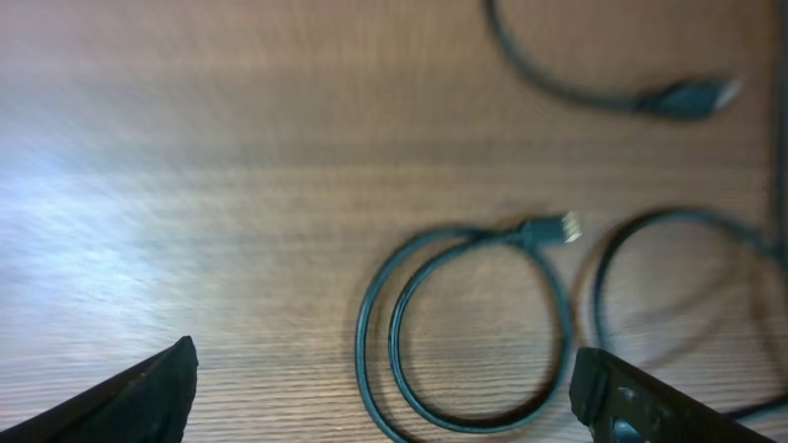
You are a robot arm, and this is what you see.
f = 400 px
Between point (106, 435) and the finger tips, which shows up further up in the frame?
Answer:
The finger tips.
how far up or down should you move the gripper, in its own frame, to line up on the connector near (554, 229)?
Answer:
Down by 0.8 in.
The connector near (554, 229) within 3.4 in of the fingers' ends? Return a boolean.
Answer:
False
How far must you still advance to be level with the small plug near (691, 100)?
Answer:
6.6 in.
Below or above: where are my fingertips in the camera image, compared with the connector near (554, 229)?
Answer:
Below.
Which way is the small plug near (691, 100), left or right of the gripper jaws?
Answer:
Right.
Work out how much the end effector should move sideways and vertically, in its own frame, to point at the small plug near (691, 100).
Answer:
Right by 6.9 in, up by 1.6 in.
